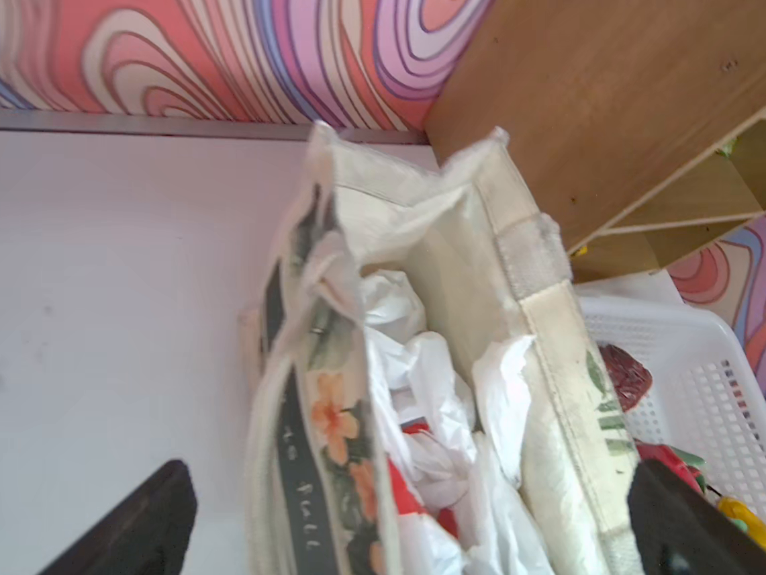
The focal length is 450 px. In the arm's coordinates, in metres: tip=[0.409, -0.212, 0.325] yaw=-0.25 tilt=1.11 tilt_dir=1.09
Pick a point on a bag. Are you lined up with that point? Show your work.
Bag: at (454, 226)
Going straight down, the gripper lands at: (225, 541)
Offset right in the picture: about 0.083 m
Offset up in the picture: about 0.152 m
Picture right, in the arm's axes = (cos(yaw), sin(yaw)) = (cos(-0.25), sin(-0.25)) = (0.969, -0.247)
Picture up, in the arm's axes = (-sin(yaw), cos(yaw)) = (0.247, 0.969)
Move = offset right * picture right + offset up * picture up = 0.083 * (0.969, -0.247) + 0.152 * (0.247, 0.969) = (0.118, 0.127) m
Target = tip + move = (0.409, -0.212) + (0.118, 0.127) = (0.527, -0.085) m
Distance to move = sqrt(0.118^2 + 0.127^2) = 0.173 m
Lined up (within 0.02 m)? 0.173 >= 0.02, so no
